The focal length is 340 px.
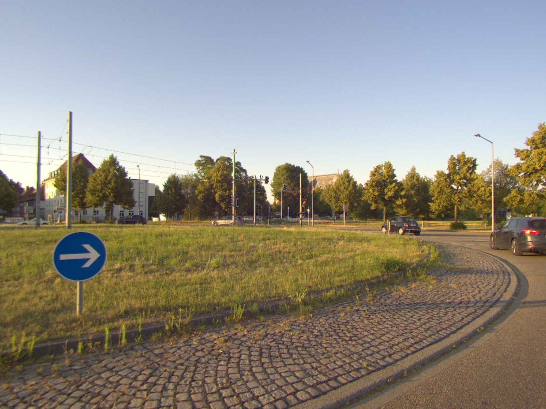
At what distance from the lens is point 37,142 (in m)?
30.1

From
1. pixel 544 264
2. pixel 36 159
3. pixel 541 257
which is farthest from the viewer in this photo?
pixel 36 159

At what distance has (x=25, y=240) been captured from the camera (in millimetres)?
11066

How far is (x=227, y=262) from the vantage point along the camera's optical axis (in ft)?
25.2

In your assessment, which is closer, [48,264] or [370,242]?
[48,264]

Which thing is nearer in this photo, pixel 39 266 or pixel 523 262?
pixel 39 266

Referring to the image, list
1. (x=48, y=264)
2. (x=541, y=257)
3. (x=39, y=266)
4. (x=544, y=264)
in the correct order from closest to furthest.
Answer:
(x=39, y=266) → (x=48, y=264) → (x=544, y=264) → (x=541, y=257)

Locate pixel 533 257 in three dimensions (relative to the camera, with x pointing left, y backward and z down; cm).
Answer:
(-866, -1165, 170)

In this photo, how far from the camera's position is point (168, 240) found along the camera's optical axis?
37.1 ft

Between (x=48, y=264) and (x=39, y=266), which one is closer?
(x=39, y=266)

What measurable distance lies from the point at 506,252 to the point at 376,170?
39887 millimetres

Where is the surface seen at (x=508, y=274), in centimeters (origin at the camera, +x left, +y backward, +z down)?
(-557, -824, 159)

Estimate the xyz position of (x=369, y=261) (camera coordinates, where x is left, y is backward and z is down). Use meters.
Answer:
(-2.28, -8.12, 1.30)

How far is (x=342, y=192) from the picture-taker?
62159 millimetres

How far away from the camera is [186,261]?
23.7 feet

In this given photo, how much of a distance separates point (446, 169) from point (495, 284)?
129 ft

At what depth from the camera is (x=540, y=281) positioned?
755 cm

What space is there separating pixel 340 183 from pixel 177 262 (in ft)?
189

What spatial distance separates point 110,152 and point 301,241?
190 ft

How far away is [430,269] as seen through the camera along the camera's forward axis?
8135 millimetres

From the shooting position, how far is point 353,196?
62927mm

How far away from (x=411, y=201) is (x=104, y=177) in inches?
2038

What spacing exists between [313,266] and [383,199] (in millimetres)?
46407
